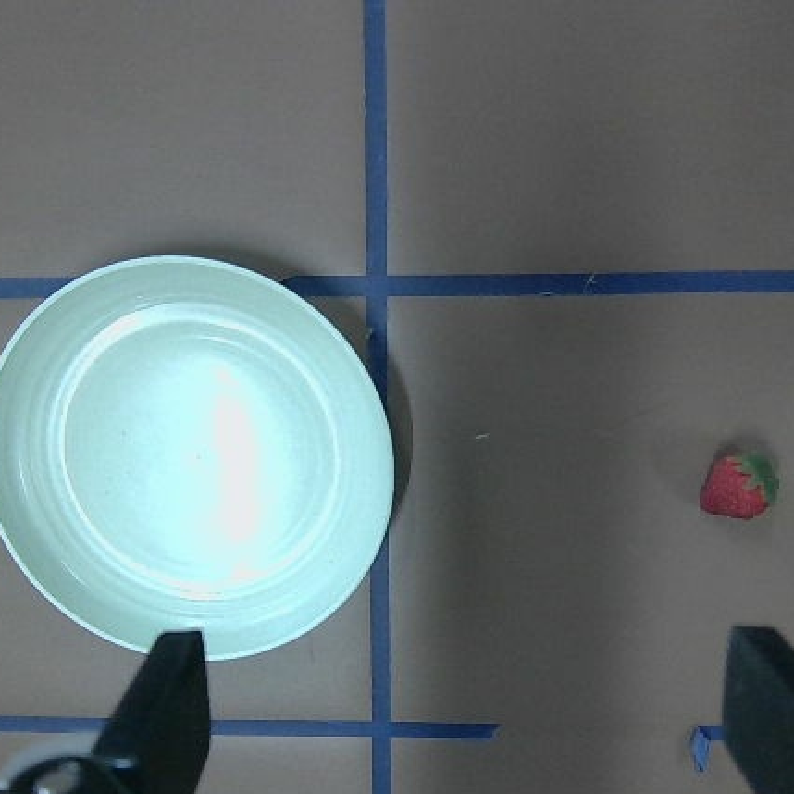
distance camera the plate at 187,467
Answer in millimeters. roughly 426 mm
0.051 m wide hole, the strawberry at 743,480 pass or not yes
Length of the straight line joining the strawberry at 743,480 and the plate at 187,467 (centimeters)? roughly 26 cm
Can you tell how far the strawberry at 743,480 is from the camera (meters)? roughly 0.39 m
